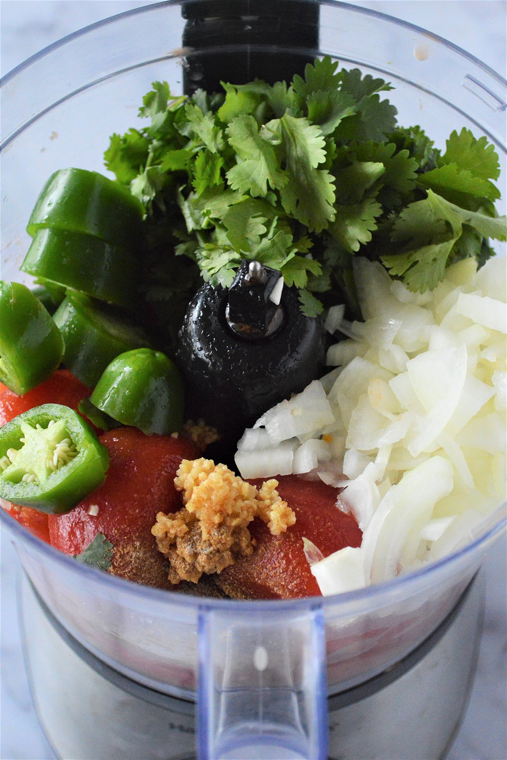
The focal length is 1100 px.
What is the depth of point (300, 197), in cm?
35.4
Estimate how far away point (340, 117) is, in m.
0.36
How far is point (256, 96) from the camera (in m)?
0.38
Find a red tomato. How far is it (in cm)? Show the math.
Pixel: (128, 503)
Edges: (112, 571), (159, 436)
Apparent size = √((159 - 112)² + (571 - 436)²) = 143 px
True size ≈ 4.3 cm
Depth = focal length × true size / apparent size = 1100 × 4.3 / 143 = 33.1 cm
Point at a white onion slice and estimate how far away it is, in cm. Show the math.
Pixel: (404, 518)
Edges: (369, 577), (441, 457)
Apparent size = √((441 - 369)² + (577 - 457)²) = 140 px
True size ≈ 4.2 cm
Depth = focal length × true size / apparent size = 1100 × 4.2 / 140 = 33.0 cm
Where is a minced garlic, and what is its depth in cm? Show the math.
Pixel: (215, 519)
Edges: (163, 552), (276, 481)
Apparent size = √((276 - 163)² + (552 - 481)²) = 133 px
True size ≈ 3.9 cm
Depth = focal length × true size / apparent size = 1100 × 3.9 / 133 = 32.3 cm
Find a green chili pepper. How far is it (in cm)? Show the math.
Pixel: (87, 208)
Edges: (39, 196), (140, 220)
Apparent size = √((140 - 39)² + (220 - 196)²) = 104 px
True size ≈ 3.6 cm
Depth = focal length × true size / apparent size = 1100 × 3.6 / 104 = 38.1 cm
